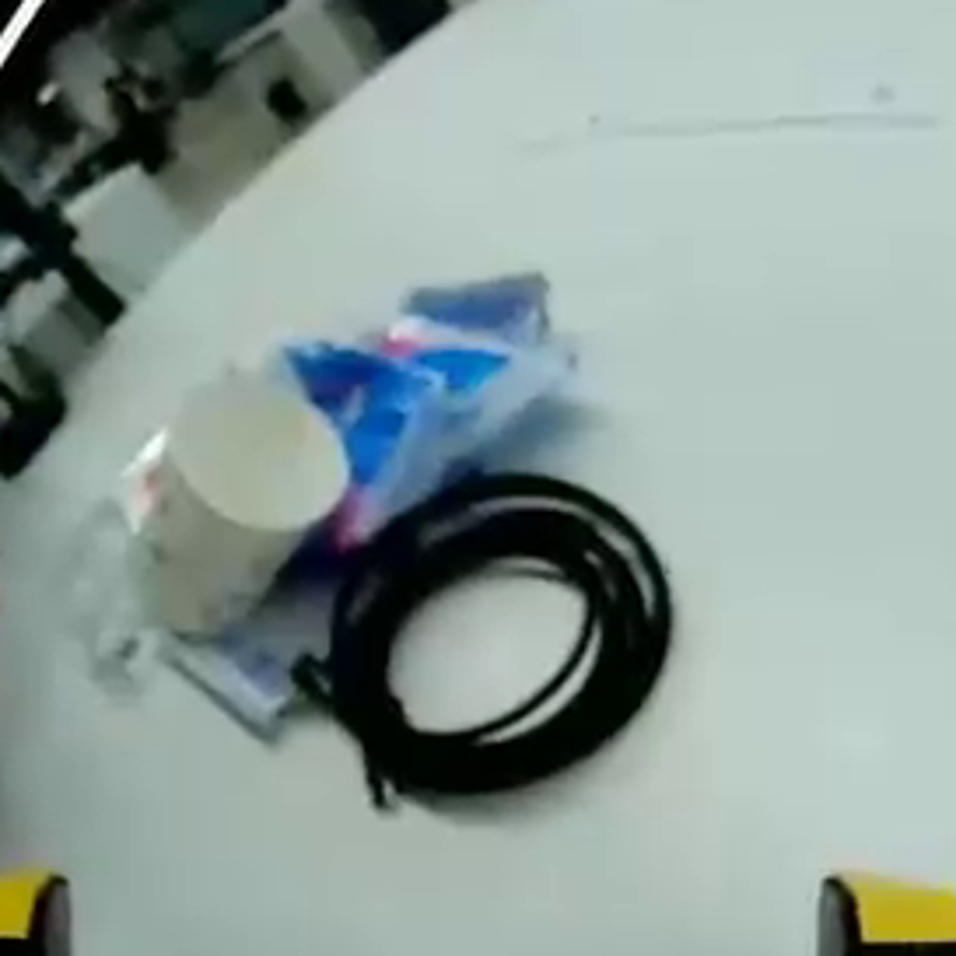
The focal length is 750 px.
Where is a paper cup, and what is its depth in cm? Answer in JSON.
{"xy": [250, 478], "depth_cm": 23.7}
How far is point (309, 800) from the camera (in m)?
0.241
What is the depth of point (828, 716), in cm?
16.9
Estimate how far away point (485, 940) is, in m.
0.182
